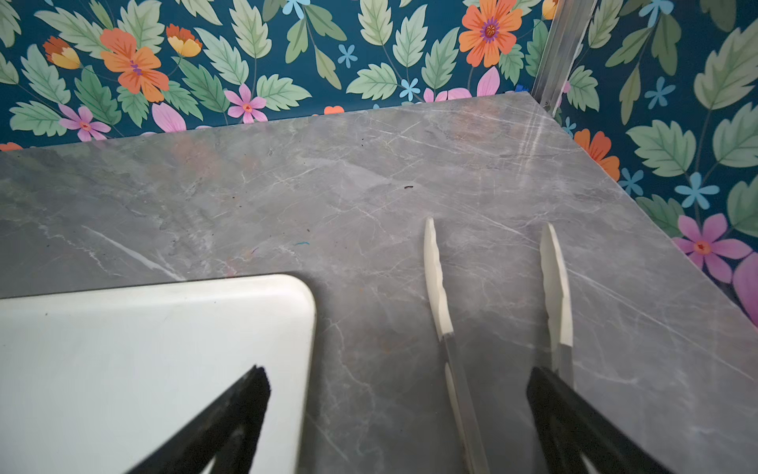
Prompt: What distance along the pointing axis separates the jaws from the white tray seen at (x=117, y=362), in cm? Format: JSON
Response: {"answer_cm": 6.3}

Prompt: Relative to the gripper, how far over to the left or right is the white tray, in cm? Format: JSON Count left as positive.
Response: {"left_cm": 18.7}

